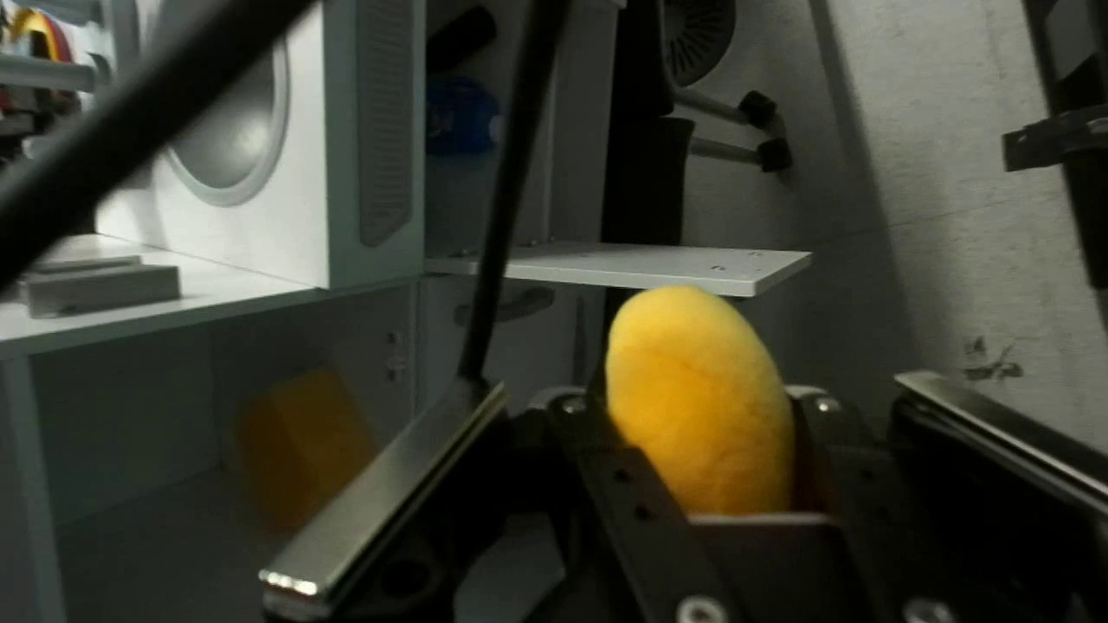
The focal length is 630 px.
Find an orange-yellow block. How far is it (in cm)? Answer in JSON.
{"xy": [305, 439], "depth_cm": 50.2}
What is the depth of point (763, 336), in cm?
119.4
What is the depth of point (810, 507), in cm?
9.0
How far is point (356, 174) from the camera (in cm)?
38.4
